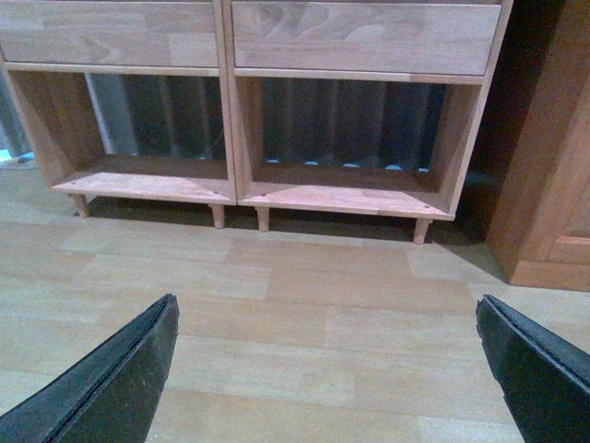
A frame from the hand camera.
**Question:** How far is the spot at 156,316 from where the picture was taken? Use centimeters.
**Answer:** 8.8

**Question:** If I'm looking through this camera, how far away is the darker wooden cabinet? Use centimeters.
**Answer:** 78.4

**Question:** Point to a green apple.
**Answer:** green apple not visible

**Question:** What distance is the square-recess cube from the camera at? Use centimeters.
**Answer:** no square-recess cube visible

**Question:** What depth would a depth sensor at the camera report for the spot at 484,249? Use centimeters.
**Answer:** 105.1

